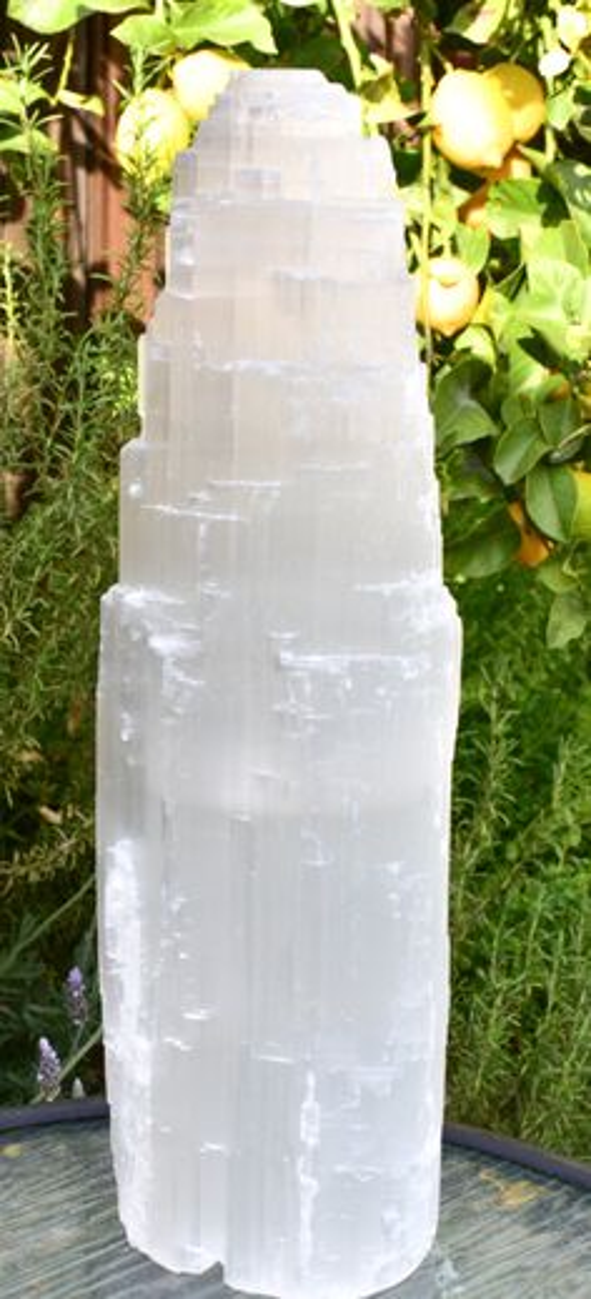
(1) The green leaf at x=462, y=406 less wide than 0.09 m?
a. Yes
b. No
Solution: a
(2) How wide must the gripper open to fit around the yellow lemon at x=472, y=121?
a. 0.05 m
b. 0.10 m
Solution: a
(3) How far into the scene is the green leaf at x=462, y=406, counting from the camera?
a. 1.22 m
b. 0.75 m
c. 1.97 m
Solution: c
